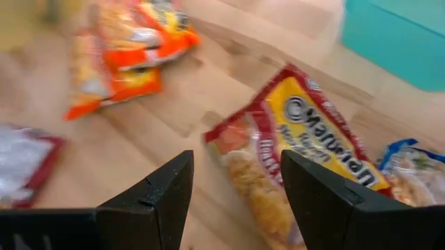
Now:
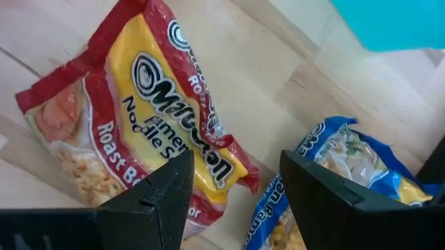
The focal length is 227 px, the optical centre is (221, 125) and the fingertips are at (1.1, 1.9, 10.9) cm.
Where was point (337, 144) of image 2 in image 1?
[402, 161]
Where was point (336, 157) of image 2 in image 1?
[403, 172]
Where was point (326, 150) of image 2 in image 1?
[392, 166]
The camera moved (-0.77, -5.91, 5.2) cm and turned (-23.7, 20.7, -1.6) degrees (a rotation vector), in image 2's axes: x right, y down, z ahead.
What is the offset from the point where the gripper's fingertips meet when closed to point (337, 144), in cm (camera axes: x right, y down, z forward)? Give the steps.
Match in image 1: (402, 161)
Lens distortion: small
With the camera's turn undone = (402, 161) rotated by (23.7, -20.7, 1.6) degrees = (296, 70)
Disparity in y = 70 - 144 = -74 px
Pixels from centre = 70 - 125 = -55 px
Depth = (focal length * move down - pixels from centre * move ahead) / disparity = (227 * (-5.91) - (-55) * 5.2) / (-74) = (-1341.57 - (-286)) / (-74) = -1055.57 / (-74) = 14.3 cm
Right of the camera = (x - centre x) * depth / focal length = (337 - 221) * 14.3 / 227 = 7.3 cm
Down from the camera = (y - centre y) * depth / focal length = (144 - 125) * 14.3 / 227 = 1.2 cm
From the fingertips = (right, down, depth) - fingertips = (7.3, 1.2, 14.3) - (1.1, 1.9, 10.9) = (6.2, -0.7, 3.4) cm
Between the fingers? no
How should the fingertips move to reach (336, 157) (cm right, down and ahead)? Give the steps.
Match in image 1: (403, 172)
Lens distortion: small
With the camera's turn undone = (403, 172) rotated by (23.7, -20.7, 1.6) degrees = (294, 79)
Disparity in y = 79 - 157 = -78 px
Pixels from centre = 79 - 125 = -46 px
Depth = (focal length * move down - pixels from centre * move ahead) / disparity = (227 * (-5.91) - (-46) * 5.2) / (-78) = (-1341.57 - (-239.2)) / (-78) = -1102.37 / (-78) = 14.1 cm
Right of the camera = (x - centre x) * depth / focal length = (336 - 221) * 14.1 / 227 = 7.1 cm
Down from the camera = (y - centre y) * depth / focal length = (157 - 125) * 14.1 / 227 = 2.0 cm
From the fingertips = (right, down, depth) - fingertips = (7.1, 2.0, 14.1) - (1.1, 1.9, 10.9) = (6.0, 0.1, 3.2) cm
Between the fingers? no
